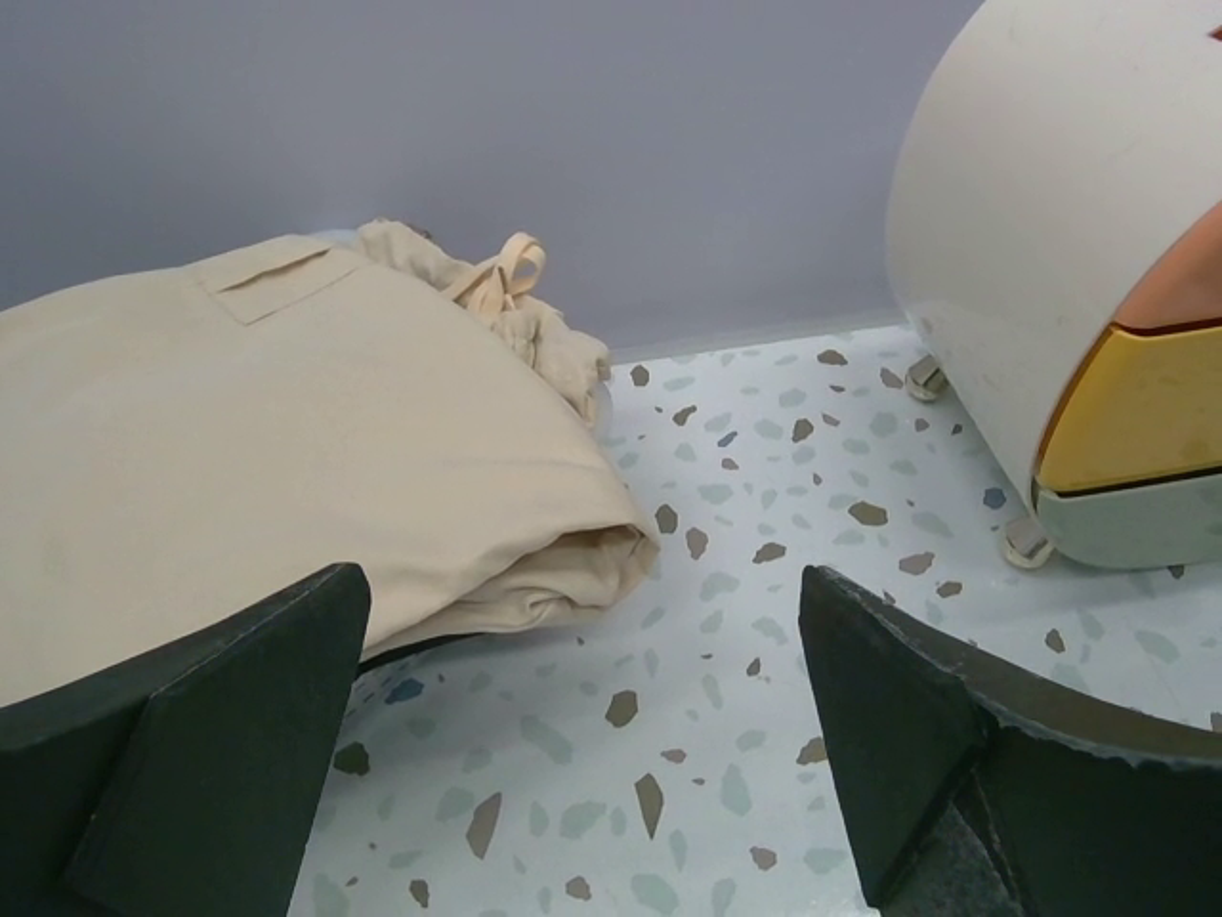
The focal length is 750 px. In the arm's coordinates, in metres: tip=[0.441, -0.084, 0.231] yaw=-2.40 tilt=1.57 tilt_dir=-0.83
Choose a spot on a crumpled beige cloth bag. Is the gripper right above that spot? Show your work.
Crumpled beige cloth bag: pixel (249, 438)
Spot straight below the gripper: (656, 870)
Error right in the picture ≈ -0.142 m
Error up in the picture ≈ 0.118 m
Picture right, in the arm's axes = (cos(yaw), sin(yaw)) = (cos(-2.40), sin(-2.40)) = (-0.737, -0.675)
Picture up, in the arm's axes = (-sin(yaw), cos(yaw)) = (0.675, -0.737)
Move = error right * picture right + error up * picture up = -0.142 * (-0.737, -0.675) + 0.118 * (0.675, -0.737) = (0.184, 0.009) m
Target = tip + move = (0.441, -0.084) + (0.184, 0.009) = (0.625, -0.075) m
Length of the move = sqrt(0.184^2 + 0.009^2) = 0.184 m
Lined up (within 0.02 m)? 0.184 >= 0.02, so no
